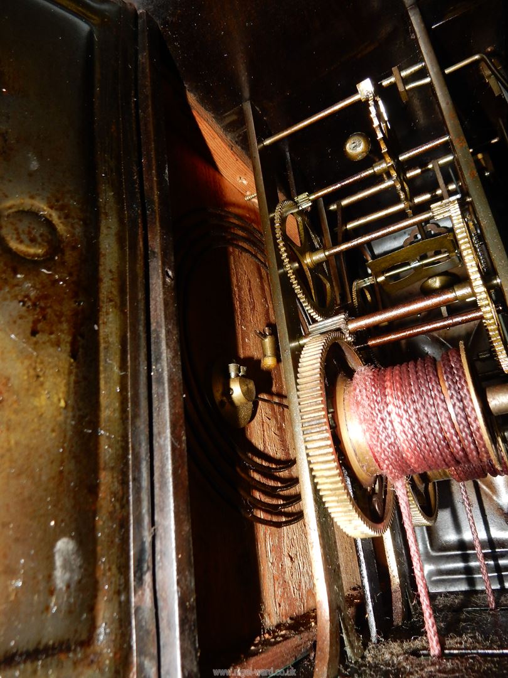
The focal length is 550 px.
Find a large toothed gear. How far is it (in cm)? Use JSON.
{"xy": [329, 448], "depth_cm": 16.7}
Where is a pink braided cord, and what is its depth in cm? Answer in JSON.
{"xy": [418, 569], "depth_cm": 16.6}
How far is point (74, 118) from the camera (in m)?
0.174
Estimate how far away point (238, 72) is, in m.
0.223
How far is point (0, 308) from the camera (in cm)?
13.8
